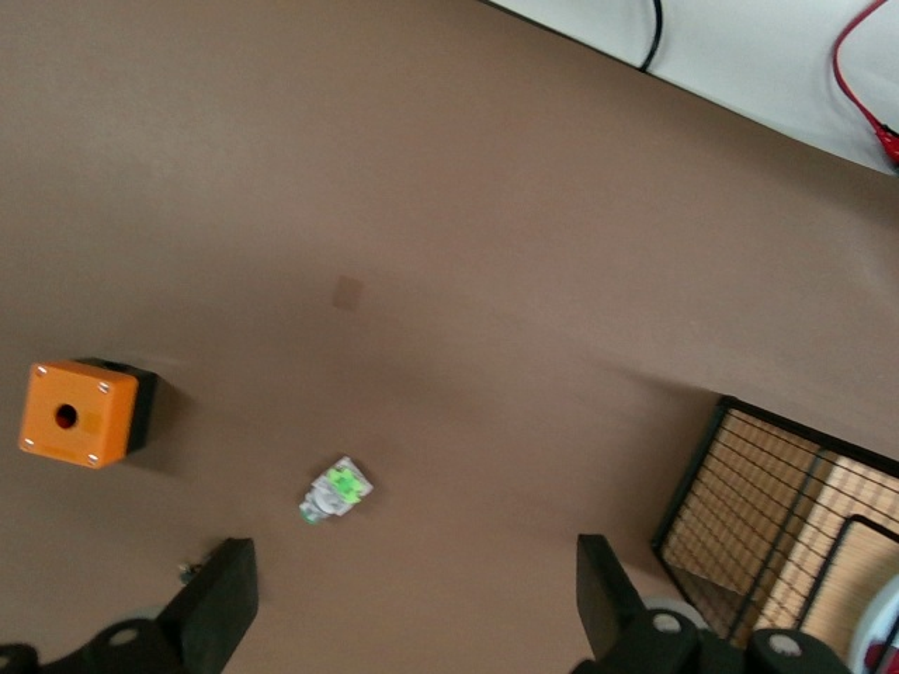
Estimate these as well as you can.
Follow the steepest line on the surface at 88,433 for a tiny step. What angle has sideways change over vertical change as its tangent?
90 degrees

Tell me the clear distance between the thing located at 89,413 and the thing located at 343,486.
16.0 centimeters

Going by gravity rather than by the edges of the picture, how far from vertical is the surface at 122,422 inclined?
1 degree

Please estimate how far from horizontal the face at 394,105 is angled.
0 degrees

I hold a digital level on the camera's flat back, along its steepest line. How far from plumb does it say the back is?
85 degrees

